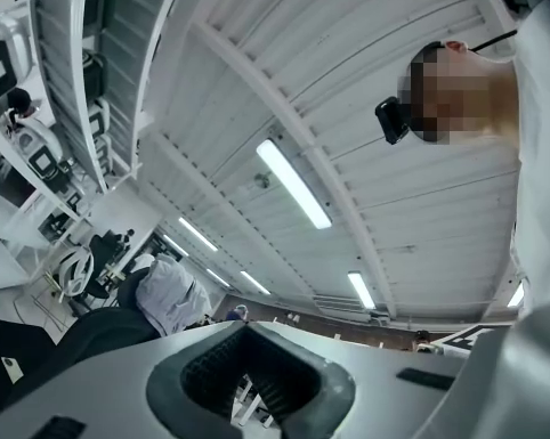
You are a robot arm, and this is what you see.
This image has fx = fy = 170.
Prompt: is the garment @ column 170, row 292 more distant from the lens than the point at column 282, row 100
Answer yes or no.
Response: no

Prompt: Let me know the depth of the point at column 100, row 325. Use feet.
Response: around 0.6 feet

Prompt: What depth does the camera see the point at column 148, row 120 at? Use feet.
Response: around 6.3 feet

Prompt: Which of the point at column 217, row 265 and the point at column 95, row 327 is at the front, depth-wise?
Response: the point at column 95, row 327

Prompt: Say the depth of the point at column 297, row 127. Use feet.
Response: around 5.2 feet

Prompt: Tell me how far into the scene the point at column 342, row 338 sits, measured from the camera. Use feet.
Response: around 11.8 feet

